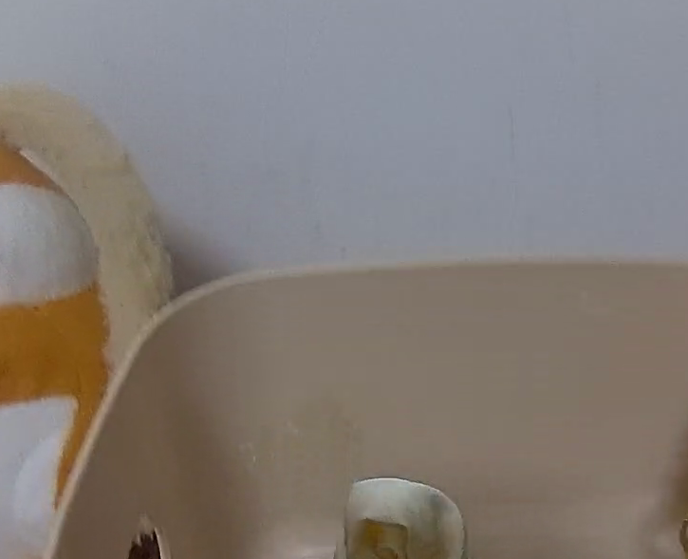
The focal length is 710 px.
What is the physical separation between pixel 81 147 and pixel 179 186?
128mm

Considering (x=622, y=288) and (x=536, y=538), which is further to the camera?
(x=536, y=538)

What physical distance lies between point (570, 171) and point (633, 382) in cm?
13.6

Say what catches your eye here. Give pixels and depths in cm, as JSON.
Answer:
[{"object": "open beige plastic bin", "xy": [492, 380], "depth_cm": 23.4}]

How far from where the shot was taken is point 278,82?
31.8 centimetres

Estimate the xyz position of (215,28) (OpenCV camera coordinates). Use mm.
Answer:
(-58, -115, 305)

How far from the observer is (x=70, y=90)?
1.038 ft

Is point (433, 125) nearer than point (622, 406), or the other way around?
point (622, 406)

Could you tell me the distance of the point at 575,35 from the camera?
0.303 metres

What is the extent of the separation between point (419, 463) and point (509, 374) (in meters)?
0.048

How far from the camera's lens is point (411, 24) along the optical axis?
11.96 inches

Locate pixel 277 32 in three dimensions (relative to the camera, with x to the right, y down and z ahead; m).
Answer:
(-0.031, -0.112, 0.306)

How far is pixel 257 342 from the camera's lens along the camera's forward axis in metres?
0.217

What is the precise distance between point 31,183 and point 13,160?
0.042 feet

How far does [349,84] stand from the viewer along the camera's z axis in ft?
1.045

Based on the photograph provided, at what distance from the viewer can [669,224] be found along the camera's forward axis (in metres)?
0.349

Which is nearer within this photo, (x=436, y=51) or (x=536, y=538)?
(x=536, y=538)

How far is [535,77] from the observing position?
1.030 ft
